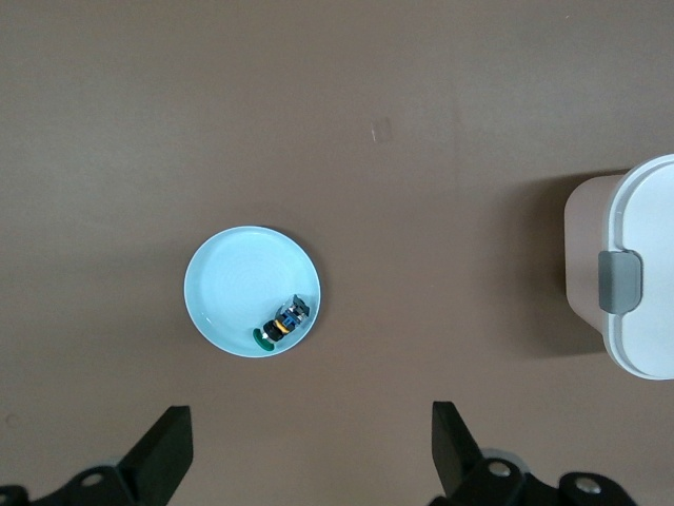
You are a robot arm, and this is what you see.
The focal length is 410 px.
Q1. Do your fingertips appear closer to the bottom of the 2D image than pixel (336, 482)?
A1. No.

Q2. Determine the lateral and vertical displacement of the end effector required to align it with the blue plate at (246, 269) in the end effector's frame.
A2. 11.8 cm to the left and 1.1 cm up should do it.

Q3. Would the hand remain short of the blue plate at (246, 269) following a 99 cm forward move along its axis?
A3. No.

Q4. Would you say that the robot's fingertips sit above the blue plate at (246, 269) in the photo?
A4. No.

